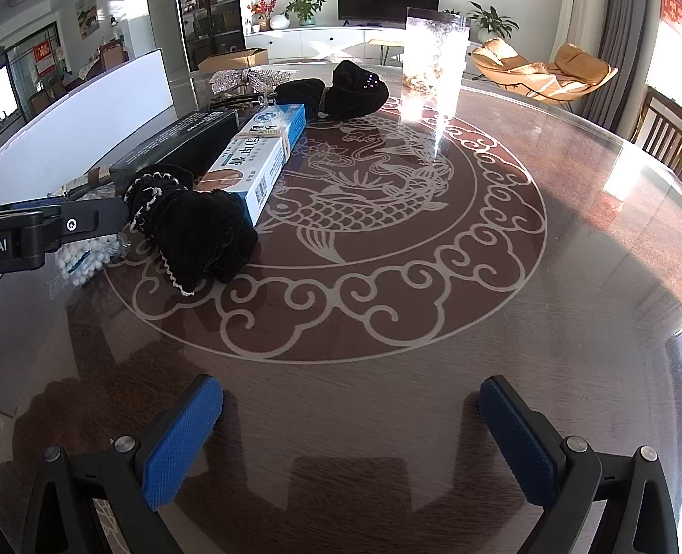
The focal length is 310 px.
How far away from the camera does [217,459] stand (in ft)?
0.31

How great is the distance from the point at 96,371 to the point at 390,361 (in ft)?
0.49

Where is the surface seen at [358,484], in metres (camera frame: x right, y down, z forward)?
(0.006, 0.074, 0.090)

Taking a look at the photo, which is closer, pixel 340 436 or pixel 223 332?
pixel 340 436

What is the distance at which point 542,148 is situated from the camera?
25.4 centimetres

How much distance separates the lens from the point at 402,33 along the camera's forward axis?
6.330 feet

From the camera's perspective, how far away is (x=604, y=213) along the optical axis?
7.42 inches

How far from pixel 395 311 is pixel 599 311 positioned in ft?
0.42

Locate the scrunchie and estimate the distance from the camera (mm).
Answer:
(195, 233), 123 mm

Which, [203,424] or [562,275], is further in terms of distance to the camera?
[562,275]

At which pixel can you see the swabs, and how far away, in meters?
[86, 260], 0.134 meters

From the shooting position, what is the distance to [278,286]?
146 mm

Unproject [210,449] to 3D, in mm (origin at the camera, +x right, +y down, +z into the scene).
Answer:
(-52, 67, 98)

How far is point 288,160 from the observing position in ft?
0.72

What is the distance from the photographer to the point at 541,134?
11.07 inches

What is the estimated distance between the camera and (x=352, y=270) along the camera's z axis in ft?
0.49

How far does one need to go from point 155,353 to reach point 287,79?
0.910 ft

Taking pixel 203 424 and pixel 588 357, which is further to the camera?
pixel 588 357

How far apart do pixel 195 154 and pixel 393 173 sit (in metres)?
0.15
